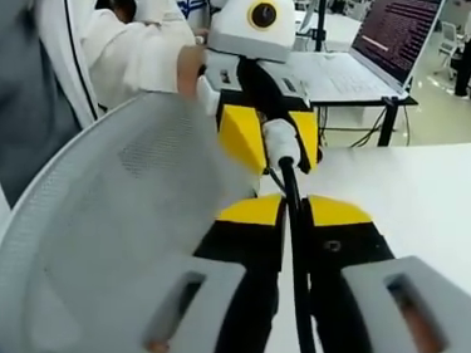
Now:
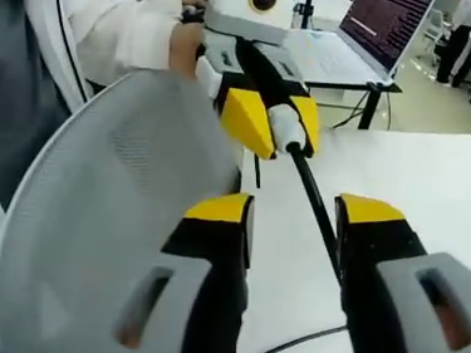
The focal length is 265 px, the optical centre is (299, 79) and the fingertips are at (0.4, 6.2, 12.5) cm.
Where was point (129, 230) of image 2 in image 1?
[139, 245]
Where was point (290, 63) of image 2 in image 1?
[293, 78]
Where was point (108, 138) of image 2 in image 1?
[116, 155]
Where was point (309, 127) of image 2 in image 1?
[307, 142]
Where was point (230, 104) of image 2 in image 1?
[225, 121]
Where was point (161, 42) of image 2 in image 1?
[168, 65]
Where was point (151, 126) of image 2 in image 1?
[160, 145]
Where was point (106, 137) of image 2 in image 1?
[113, 154]
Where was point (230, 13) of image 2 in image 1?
[230, 32]
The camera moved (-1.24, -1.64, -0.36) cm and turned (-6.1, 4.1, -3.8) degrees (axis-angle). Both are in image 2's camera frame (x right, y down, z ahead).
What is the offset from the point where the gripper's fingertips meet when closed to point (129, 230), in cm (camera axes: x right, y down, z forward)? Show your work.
In image 1: (139, 245)
Lens distortion: too large to triangulate
Estimated depth ~ 19.5 cm
Right of the camera ~ -17.2 cm
Down from the camera ~ 15.4 cm
From the fingertips = (right, down, depth) - fingertips = (-17.2, 15.4, 19.5) - (0.4, 6.2, 12.5) = (-17.6, 9.2, 7.0) cm
Would closing now pinch that exact spot? no
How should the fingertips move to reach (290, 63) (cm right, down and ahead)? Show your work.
In image 1: (293, 78)
Lens distortion: small
With the camera's turn undone = (293, 78) rotated by (6.1, -4.1, 3.8) degrees = (275, 49)
Parallax in x = 275 - 290 = -15 px
Pixels from centre = 275 - 299 = -24 px
Depth = (focal length * move right - pixels from centre * move ahead) / parallax = (265 * (-1.24) - (-24) * (-0.36)) / (-15) = (-328.6 - 8.64) / (-15) = -337.24 / (-15) = 22.5 cm
Right of the camera = (x - centre x) * depth / focal length = (290 - 299) * 22.5 / 265 = -0.8 cm
Down from the camera = (y - centre y) * depth / focal length = (63 - 79) * 22.5 / 265 = -1.4 cm
From the fingertips = (right, down, depth) - fingertips = (-0.8, -1.4, 22.5) - (0.4, 6.2, 12.5) = (-1.2, -7.6, 10.0) cm
Would closing now pinch that exact spot? no
